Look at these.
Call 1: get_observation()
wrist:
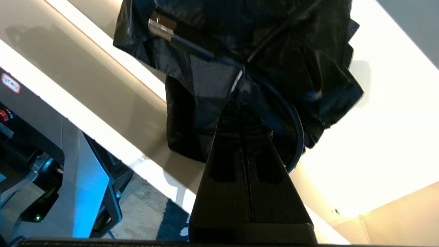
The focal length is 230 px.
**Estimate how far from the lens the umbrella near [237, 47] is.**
13.3 cm

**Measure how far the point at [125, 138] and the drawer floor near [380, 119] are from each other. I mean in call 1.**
21.5 cm

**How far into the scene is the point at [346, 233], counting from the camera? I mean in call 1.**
23.0 cm

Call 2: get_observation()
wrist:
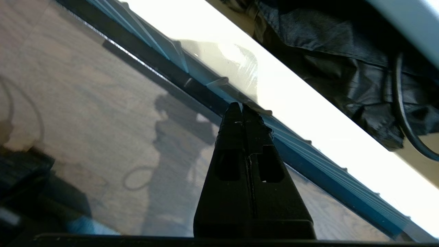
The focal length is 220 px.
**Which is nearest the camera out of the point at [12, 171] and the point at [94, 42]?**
the point at [12, 171]

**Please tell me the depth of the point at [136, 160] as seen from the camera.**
52.3 cm

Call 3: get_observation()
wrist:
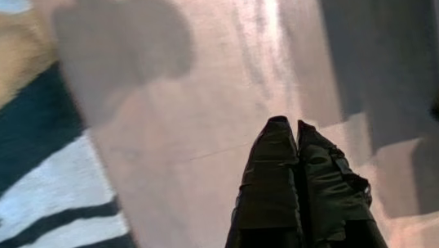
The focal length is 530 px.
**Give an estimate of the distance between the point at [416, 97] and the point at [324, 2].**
17.6 cm

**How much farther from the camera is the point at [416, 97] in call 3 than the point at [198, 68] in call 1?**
55.4 cm

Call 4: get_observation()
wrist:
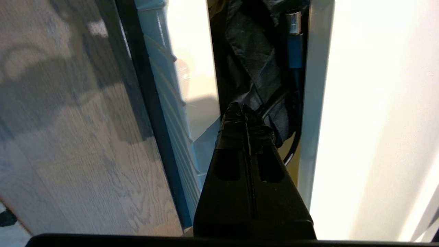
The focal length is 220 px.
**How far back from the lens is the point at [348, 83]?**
15.0 cm

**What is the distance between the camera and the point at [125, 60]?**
48.2 cm

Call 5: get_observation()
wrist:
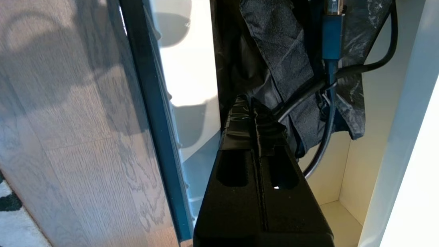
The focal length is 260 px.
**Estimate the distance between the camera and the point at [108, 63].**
48.5 cm

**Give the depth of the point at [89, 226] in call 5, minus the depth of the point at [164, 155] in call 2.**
9.6 cm

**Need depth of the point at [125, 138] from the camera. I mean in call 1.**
14.6 cm

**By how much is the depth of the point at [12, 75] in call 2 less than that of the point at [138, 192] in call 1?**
31.5 cm

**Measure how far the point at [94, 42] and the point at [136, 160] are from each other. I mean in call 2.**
27.8 cm

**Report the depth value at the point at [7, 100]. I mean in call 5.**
45.1 cm

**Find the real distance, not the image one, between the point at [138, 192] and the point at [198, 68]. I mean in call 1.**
74.3 cm

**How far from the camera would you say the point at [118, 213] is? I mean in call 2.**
51.4 cm

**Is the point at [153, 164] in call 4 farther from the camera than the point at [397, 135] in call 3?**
no

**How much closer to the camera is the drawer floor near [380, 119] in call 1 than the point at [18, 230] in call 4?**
31.7 cm

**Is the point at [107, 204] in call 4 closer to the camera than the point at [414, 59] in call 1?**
no

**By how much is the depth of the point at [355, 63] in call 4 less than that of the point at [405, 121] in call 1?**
6.2 cm

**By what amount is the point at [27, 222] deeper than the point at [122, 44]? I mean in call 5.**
8.6 cm

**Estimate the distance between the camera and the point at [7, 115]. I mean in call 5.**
46.2 cm

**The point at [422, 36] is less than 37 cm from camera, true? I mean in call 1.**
yes

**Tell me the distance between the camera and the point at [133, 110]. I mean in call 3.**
67.3 cm

